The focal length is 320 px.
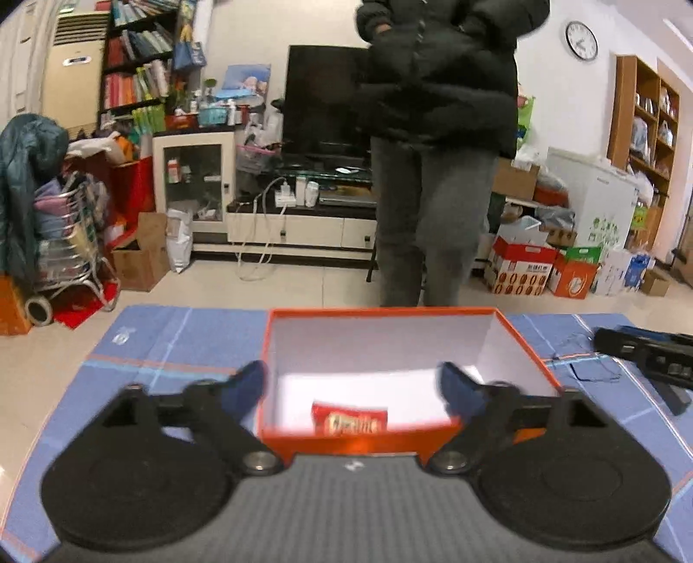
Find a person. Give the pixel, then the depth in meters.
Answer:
(438, 173), 0.684 meters

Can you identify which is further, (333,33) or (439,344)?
(333,33)

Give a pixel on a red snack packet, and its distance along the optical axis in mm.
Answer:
(348, 422), 320 mm

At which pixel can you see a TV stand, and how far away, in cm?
(302,225), 146.5 cm

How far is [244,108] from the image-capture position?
1411 millimetres

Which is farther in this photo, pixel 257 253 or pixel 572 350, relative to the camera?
pixel 257 253

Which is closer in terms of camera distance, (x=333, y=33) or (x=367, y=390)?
(x=367, y=390)

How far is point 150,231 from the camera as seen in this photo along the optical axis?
47.64 inches

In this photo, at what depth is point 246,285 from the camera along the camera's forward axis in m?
1.37

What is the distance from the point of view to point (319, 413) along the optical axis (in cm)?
32.8

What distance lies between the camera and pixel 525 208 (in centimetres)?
161.6

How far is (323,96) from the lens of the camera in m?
1.47

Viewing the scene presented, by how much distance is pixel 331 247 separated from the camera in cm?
153.0

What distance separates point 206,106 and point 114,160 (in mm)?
520

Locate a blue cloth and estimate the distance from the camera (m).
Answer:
(173,341), 0.409 m

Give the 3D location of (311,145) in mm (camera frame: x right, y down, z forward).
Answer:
(-240, -773, 1604)

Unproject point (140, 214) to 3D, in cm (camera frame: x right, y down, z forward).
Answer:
(-103.1, -36.1, 126.7)

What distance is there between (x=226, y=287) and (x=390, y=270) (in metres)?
0.77

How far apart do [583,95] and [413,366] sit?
2.47 meters

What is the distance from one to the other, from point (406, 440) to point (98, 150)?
1522 millimetres

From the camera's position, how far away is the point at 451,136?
24.39 inches

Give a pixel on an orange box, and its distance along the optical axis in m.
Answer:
[526, 346], 0.325 m
